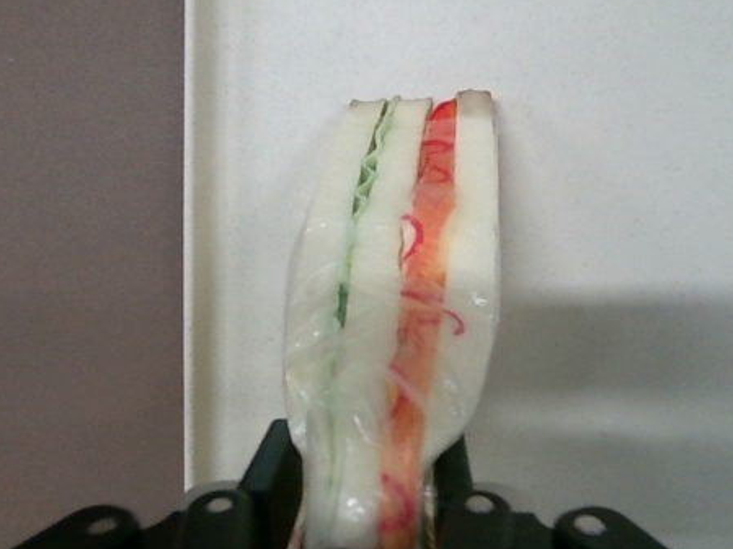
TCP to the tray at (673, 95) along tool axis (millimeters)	52
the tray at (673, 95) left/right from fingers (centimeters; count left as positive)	-9.4
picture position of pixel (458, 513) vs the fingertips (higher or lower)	lower
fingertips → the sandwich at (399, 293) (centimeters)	5.0
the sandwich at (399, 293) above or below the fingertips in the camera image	above
